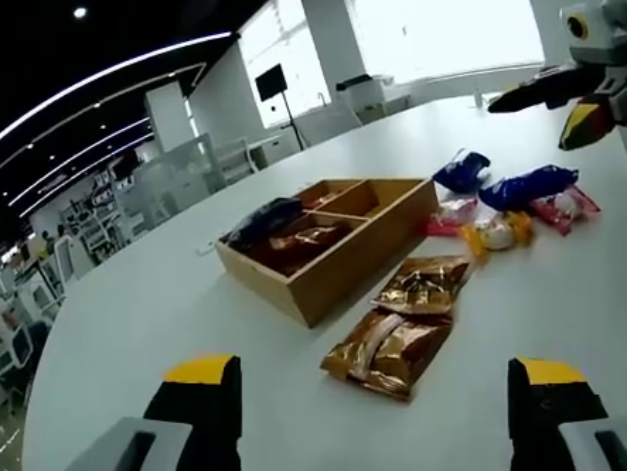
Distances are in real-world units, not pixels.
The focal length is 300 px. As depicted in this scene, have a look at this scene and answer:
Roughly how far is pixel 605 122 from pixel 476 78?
7.856ft

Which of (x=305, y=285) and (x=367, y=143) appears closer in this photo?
(x=305, y=285)

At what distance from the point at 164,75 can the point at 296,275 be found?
18.161 ft

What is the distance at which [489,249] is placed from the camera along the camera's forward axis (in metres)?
0.23

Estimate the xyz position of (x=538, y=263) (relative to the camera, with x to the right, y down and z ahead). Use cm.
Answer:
(17.6, 2.5, 18.5)

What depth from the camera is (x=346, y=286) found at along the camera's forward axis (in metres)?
0.25

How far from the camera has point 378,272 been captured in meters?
0.27

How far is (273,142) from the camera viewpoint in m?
3.44

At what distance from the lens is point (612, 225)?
16.9 cm

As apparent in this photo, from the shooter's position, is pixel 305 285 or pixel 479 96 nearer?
pixel 305 285

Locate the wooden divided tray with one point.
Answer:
(334, 241)

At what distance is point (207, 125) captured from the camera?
5885 millimetres

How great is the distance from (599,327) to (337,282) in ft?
0.66

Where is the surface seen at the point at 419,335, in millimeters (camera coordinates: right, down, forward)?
(63, 62, 166)

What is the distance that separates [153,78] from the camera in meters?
4.06

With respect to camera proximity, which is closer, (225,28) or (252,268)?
(252,268)

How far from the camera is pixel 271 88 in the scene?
11.058 feet

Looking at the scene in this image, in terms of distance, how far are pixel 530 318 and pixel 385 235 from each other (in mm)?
152
